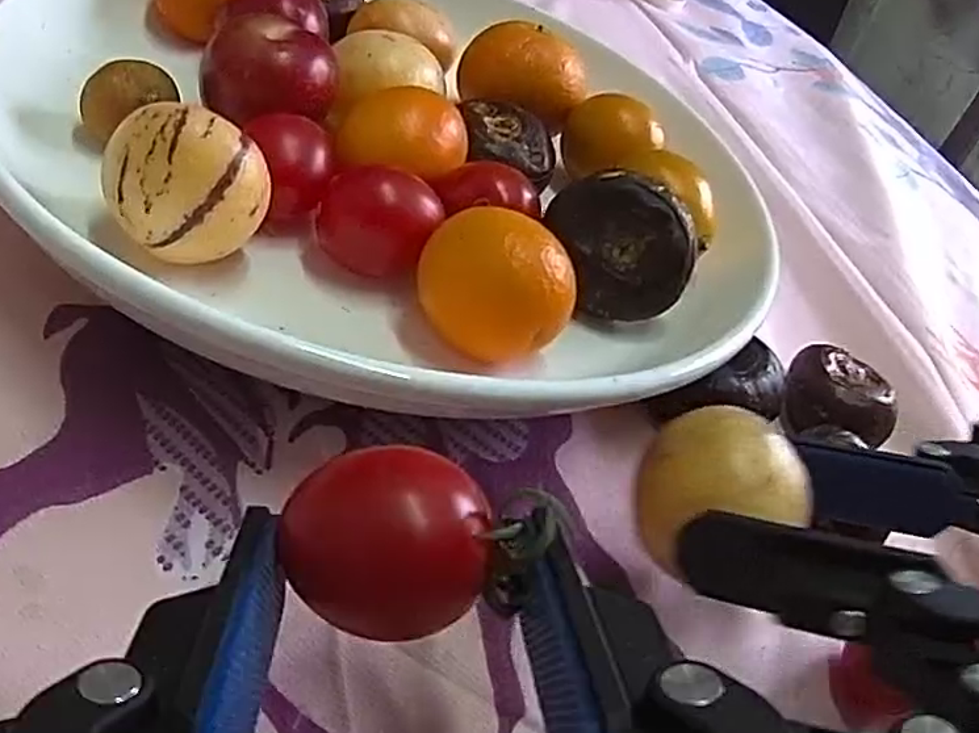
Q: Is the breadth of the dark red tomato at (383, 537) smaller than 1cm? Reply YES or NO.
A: NO.
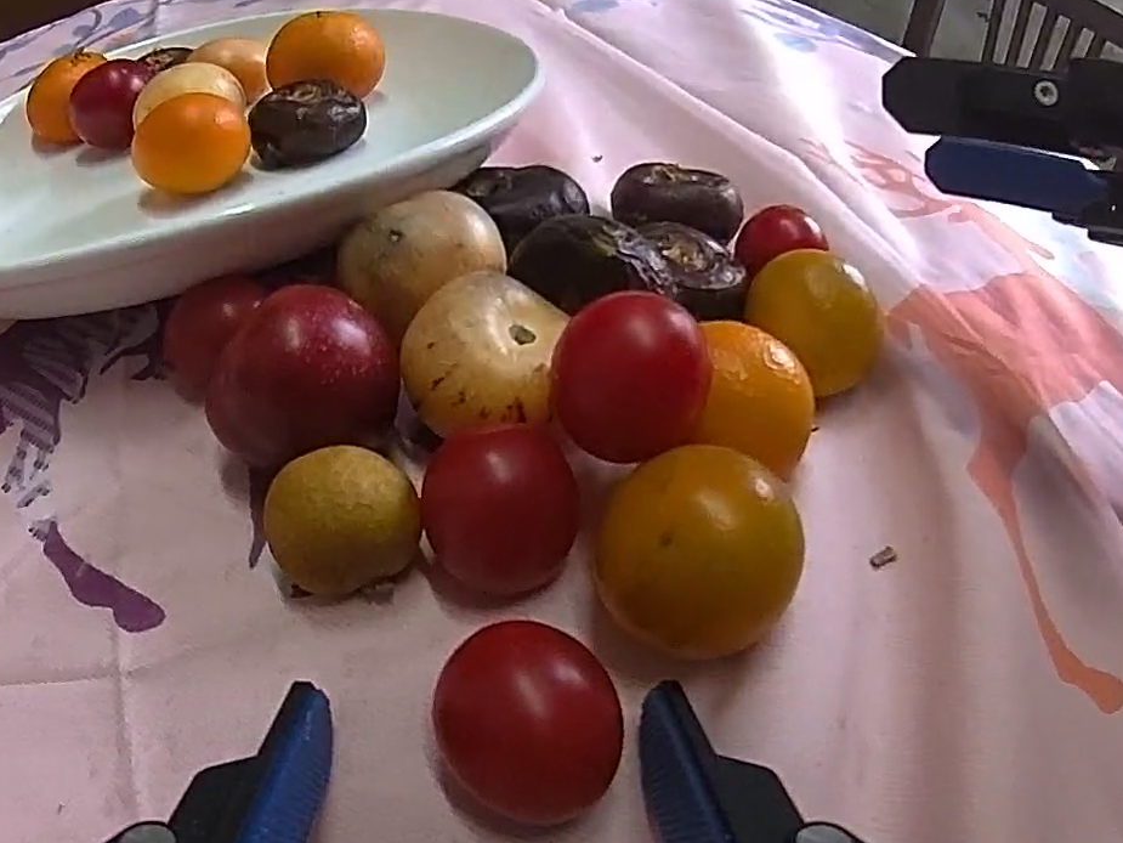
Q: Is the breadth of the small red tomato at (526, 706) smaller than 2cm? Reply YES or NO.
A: NO.
